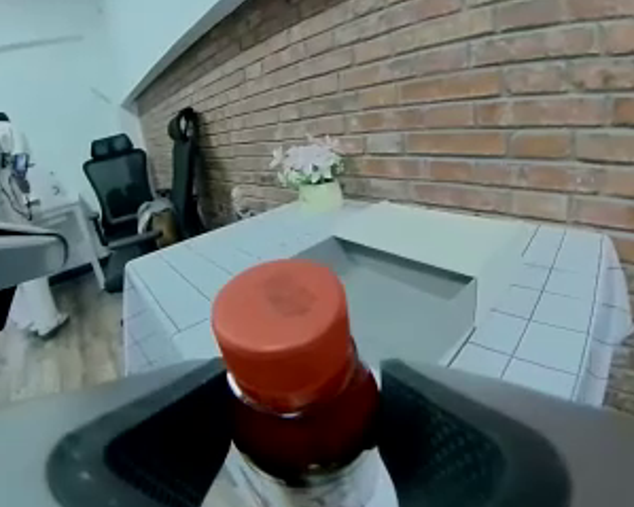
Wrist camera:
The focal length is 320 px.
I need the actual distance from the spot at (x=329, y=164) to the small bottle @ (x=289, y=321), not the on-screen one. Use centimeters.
73.5 centimeters
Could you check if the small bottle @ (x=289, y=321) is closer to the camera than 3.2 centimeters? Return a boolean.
false
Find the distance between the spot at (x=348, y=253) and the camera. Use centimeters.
51.4 centimeters
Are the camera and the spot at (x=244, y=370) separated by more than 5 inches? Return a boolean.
false
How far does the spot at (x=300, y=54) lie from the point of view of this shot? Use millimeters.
844 millimeters
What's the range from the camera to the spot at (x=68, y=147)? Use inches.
90.6 inches
